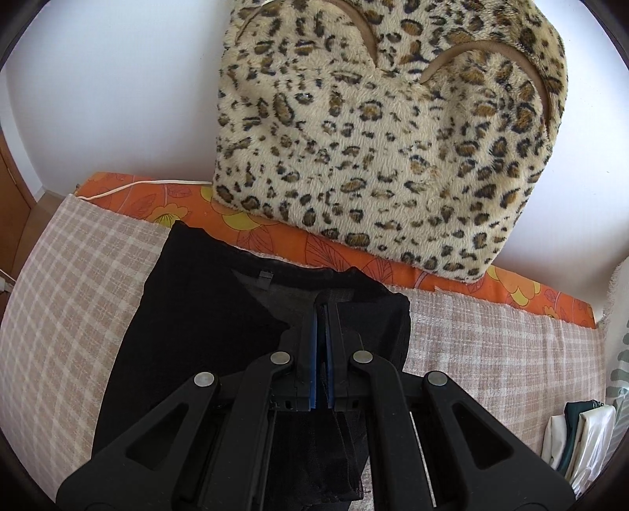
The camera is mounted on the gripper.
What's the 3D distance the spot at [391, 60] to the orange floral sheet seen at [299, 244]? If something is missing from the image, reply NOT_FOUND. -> 215 millimetres
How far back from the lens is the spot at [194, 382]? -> 62 millimetres
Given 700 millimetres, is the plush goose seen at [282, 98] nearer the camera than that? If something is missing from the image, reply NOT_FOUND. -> NOT_FOUND
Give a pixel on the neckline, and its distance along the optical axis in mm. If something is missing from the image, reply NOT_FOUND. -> [252, 287], 227 millimetres
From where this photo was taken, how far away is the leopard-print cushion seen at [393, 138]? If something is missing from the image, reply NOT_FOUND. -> 203 millimetres
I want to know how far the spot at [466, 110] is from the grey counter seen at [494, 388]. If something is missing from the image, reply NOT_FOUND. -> NOT_FOUND
